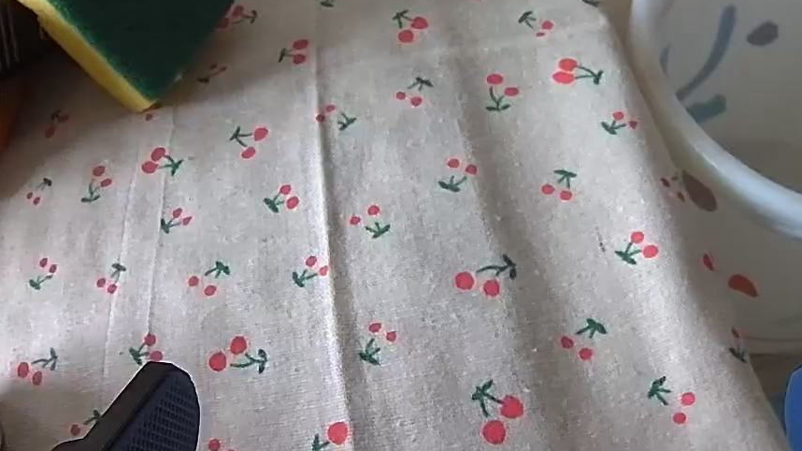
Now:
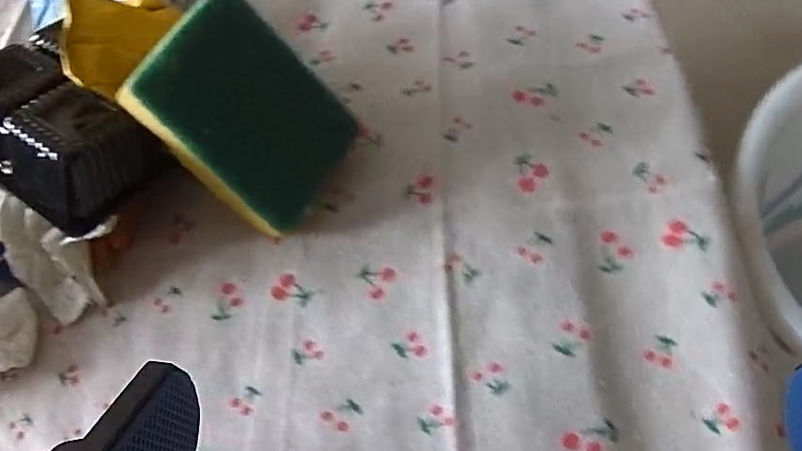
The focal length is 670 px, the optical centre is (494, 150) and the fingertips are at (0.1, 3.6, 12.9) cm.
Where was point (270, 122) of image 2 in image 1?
out of view
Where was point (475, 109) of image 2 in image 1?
out of view
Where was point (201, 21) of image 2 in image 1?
out of view
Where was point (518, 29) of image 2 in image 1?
out of view
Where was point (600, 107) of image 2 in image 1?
out of view
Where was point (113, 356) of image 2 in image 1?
out of view
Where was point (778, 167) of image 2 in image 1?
[679, 42]
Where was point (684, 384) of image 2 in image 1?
[589, 215]
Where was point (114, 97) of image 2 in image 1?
out of view
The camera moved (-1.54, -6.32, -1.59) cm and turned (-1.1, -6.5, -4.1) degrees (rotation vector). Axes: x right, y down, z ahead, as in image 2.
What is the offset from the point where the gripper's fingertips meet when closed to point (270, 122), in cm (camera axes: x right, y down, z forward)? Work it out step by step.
Same point in image 1: out of view, so can't triangulate
Depth by eye ~ 24.6 cm
Right of the camera ~ -8.6 cm
Down from the camera ~ -1.1 cm
Offset = (right, down, depth) - fingertips = (-8.6, -1.1, 24.6) - (0.1, 3.6, 12.9) = (-8.7, -4.7, 11.7) cm
Between the fingers? no
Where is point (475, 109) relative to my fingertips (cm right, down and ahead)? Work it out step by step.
Same point in image 1: out of view, so can't triangulate
Depth by eye ~ 29.0 cm
Right of the camera = (x - centre x) * depth / focal length = (475 - 494) * 29.0 / 670 = -0.8 cm
Down from the camera = (y - centre y) * depth / focal length = (109 - 150) * 29.0 / 670 = -1.8 cm
Offset = (right, down, depth) - fingertips = (-0.8, -1.8, 29.0) - (0.1, 3.6, 12.9) = (-0.9, -5.4, 16.1) cm
Between the fingers? no
